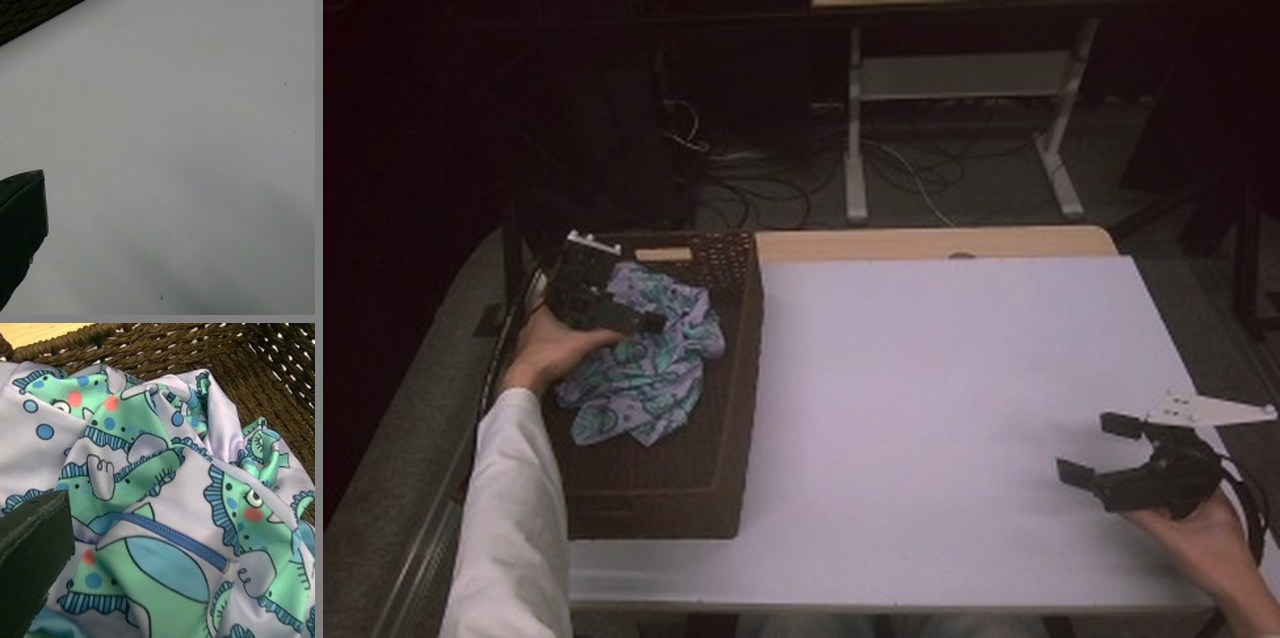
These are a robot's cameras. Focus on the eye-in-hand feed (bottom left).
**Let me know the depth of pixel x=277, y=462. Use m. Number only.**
0.160

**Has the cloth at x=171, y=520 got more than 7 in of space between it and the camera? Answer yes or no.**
no

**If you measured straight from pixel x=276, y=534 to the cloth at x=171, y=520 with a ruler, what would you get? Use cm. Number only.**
5.1

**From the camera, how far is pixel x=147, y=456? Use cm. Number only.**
14.5

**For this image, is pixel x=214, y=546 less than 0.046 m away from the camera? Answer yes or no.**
no

